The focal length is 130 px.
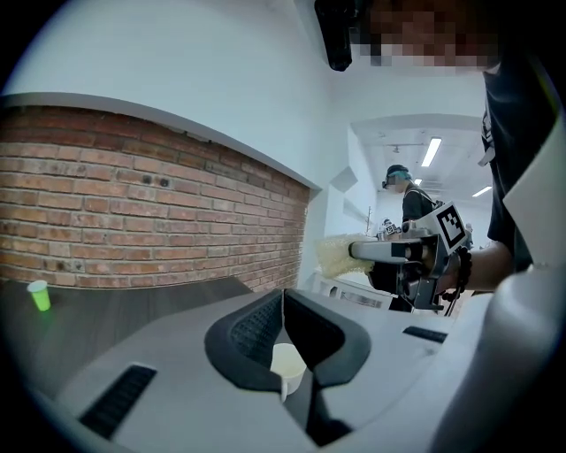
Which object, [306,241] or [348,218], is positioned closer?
[306,241]

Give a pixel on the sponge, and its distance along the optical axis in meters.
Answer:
(332, 257), 0.181 meters

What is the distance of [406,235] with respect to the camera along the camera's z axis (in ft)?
0.62

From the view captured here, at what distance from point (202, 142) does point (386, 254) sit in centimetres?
78.2

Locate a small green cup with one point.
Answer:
[38,294]

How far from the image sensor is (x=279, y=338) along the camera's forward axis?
1.092 ft

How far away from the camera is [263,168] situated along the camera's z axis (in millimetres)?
836

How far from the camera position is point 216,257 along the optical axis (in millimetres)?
660

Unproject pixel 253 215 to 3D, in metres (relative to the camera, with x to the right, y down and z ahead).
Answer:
(-0.187, -0.056, 0.819)

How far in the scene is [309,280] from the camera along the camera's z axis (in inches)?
49.45

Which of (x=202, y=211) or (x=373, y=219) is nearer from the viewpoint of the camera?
(x=202, y=211)

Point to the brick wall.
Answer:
[151,213]

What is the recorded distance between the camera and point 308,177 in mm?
977

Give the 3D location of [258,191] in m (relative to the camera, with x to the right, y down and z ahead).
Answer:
(-0.157, -0.209, 0.829)

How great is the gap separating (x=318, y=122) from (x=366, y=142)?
7.639 feet

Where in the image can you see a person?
(405, 196)

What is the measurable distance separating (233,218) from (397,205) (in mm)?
4428

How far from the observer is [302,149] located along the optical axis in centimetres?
89.2

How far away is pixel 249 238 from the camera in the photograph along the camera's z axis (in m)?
0.82

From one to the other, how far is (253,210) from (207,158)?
388 mm

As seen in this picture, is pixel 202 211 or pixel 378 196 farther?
pixel 378 196
